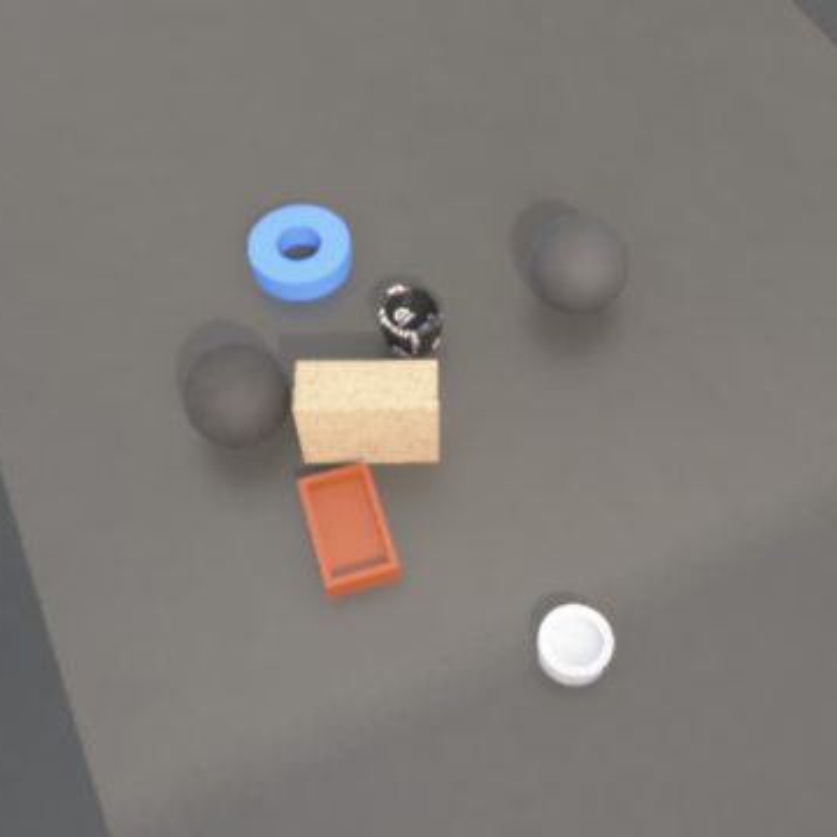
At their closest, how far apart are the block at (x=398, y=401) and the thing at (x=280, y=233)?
Roughly 9.6 cm.

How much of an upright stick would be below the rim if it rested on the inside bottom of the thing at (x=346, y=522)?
Roughly 1.1 cm.

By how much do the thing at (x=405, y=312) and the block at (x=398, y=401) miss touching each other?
Roughly 4.2 cm.

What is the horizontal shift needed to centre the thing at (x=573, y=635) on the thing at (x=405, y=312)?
Roughly 24.1 cm.

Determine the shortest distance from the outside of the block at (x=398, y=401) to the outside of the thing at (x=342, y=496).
Roughly 0.8 cm.

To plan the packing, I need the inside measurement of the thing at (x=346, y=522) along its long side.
Roughly 6.5 cm.

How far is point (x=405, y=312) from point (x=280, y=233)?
Roughly 10.8 cm.

